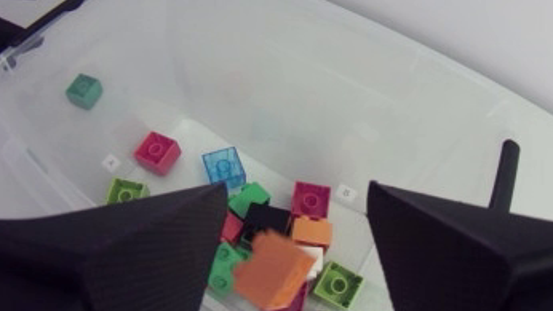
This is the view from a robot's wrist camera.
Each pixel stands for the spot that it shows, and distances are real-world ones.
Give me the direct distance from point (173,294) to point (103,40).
Looks like 217 mm.
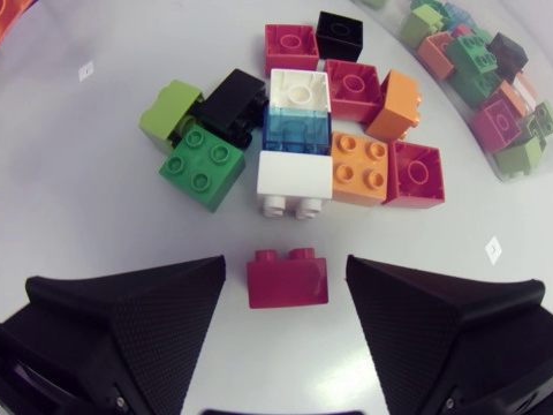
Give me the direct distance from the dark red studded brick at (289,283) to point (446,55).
Looks like 184 mm.
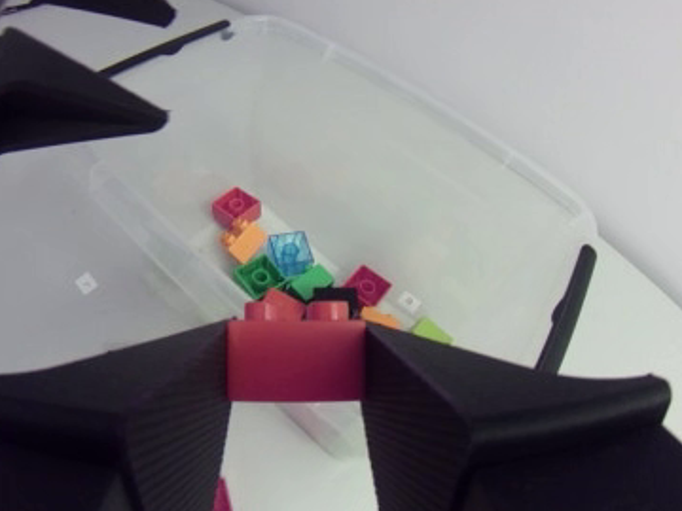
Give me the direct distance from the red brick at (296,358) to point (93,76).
Looks like 118 mm.
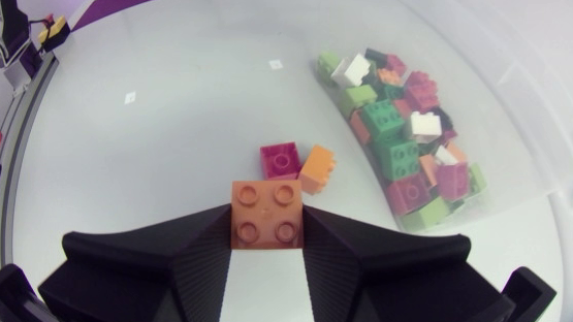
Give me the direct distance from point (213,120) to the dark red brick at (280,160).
Looks like 92 mm.
